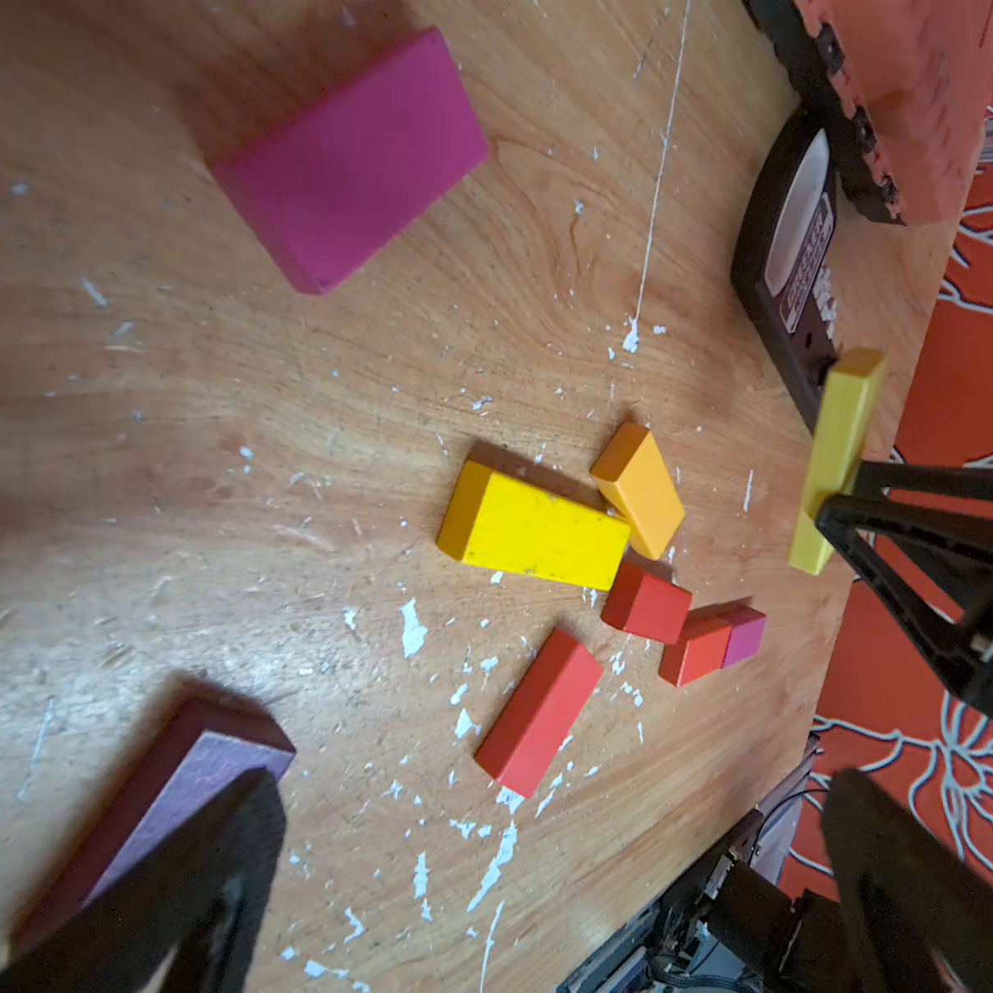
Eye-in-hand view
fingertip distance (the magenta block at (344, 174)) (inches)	4.9
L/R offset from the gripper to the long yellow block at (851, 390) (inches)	right 4.4
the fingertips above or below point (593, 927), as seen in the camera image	above
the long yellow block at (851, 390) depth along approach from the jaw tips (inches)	5.3
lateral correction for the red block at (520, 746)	left
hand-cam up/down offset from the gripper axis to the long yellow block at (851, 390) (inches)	up 0.9
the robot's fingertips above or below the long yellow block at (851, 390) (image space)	below
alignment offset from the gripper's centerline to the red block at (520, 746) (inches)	left 0.4; down 4.0
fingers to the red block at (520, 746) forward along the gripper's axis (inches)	3.6
